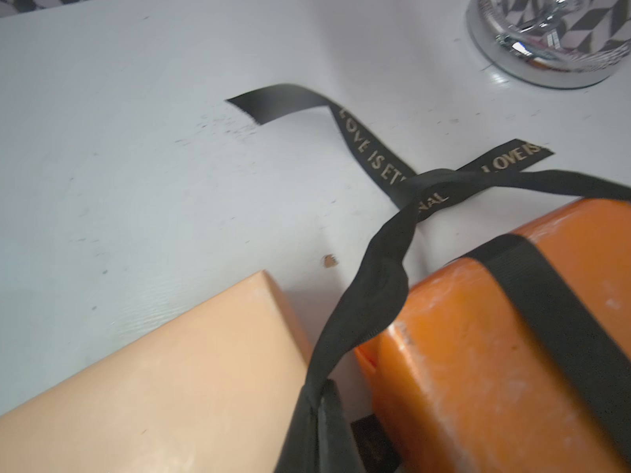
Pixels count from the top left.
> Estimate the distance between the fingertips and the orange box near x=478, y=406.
63 mm.
